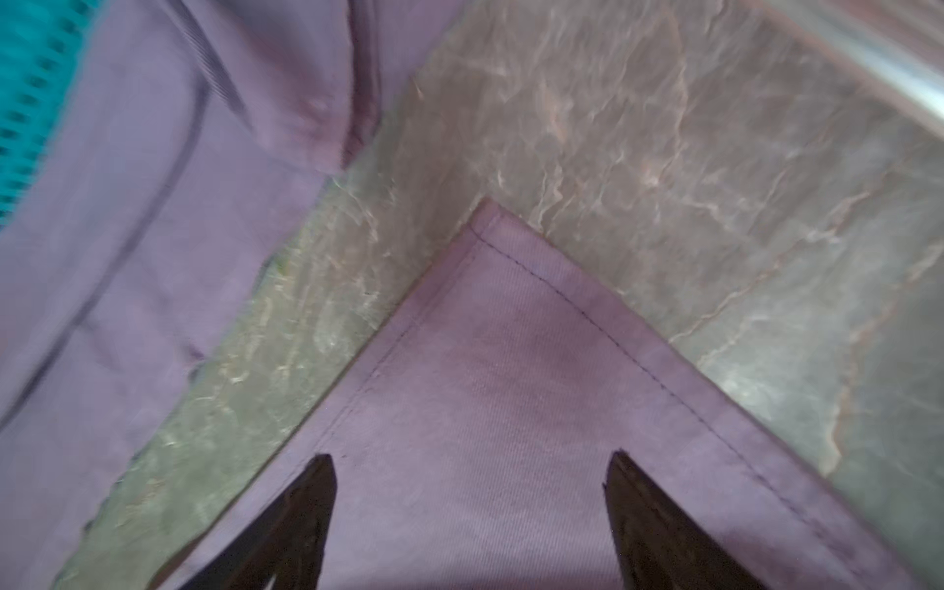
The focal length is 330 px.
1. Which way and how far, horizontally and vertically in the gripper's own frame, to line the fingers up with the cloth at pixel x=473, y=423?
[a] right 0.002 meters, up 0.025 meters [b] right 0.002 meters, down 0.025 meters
[b] right 0.002 meters, down 0.025 meters
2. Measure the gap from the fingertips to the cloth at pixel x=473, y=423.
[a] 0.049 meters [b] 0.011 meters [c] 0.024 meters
[a] 0.049 meters
